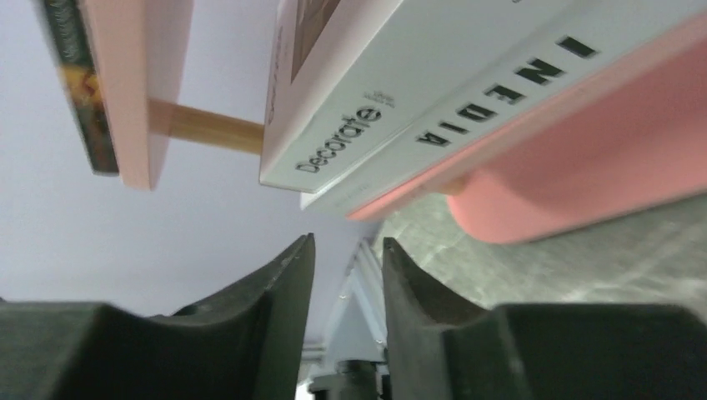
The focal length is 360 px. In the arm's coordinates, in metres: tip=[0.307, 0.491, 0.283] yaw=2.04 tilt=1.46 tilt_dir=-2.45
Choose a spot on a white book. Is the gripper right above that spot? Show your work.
White book: at (599, 29)
Going straight down, the gripper lands at: (681, 297)
Offset right in the image ≈ 0.093 m, ignoring height (the point only appears left of the landing spot because of the viewpoint)
Offset up in the image ≈ 0.050 m
Image right, in the arm's axes = (cos(yaw), sin(yaw)) = (cos(2.04), sin(2.04)) = (-0.452, 0.892)
Image up, in the arm's axes = (-sin(yaw), cos(yaw)) = (-0.892, -0.452)
Move = offset right × image right + offset up × image up = 0.093 × (-0.452, 0.892) + 0.050 × (-0.892, -0.452) = (-0.087, 0.060) m
Target = tip + move = (0.307, 0.491) + (-0.087, 0.060) = (0.220, 0.551) m
Distance to move = √((-0.087)² + 0.060²) = 0.106 m
Lined up (within 0.02 m)? 0.106 ≥ 0.02, so no
